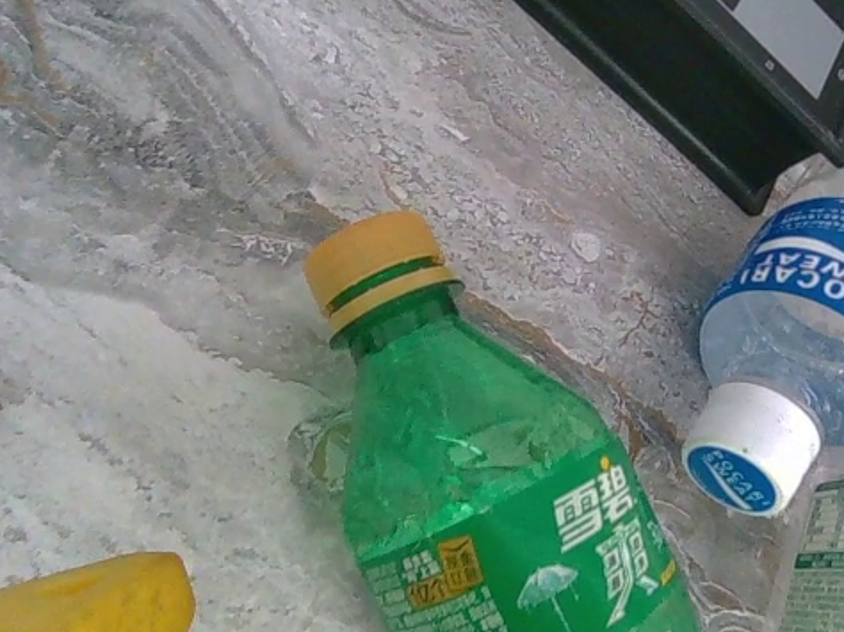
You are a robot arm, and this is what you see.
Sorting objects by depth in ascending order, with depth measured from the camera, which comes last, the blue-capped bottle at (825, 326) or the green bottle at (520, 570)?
The blue-capped bottle
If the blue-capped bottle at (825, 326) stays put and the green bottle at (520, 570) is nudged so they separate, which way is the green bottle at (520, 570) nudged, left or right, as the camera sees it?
Left
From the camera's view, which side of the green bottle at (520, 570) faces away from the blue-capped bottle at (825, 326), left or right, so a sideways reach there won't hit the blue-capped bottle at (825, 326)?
Left
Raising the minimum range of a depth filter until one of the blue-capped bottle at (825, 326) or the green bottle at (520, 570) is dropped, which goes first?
The green bottle
